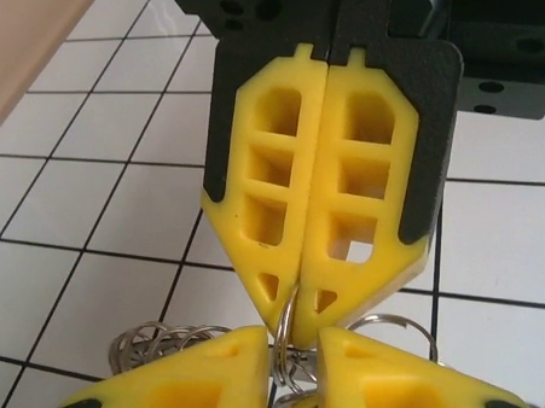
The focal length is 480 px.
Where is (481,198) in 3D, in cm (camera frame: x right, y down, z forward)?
(16.3, -0.4, 36.6)

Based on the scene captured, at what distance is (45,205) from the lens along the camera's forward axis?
18.66 inches

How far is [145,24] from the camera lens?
618 mm

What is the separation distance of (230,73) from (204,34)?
1.666 ft

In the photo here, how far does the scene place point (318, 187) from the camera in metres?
0.101

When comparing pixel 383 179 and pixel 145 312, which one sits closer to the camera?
pixel 383 179

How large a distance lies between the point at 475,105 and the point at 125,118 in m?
0.444

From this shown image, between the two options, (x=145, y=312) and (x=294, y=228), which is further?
(x=145, y=312)

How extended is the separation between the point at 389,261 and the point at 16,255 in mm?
436

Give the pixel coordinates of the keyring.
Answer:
[390,320]

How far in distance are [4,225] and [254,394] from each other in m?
0.479

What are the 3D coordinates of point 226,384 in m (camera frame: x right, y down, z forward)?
(-0.007, 0.026, 0.072)

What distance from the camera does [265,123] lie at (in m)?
0.108

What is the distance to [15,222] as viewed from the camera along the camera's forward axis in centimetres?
47.0

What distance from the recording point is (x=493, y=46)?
116mm

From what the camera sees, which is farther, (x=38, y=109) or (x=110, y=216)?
(x=38, y=109)

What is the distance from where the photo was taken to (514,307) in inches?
12.48

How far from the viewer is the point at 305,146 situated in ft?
0.327
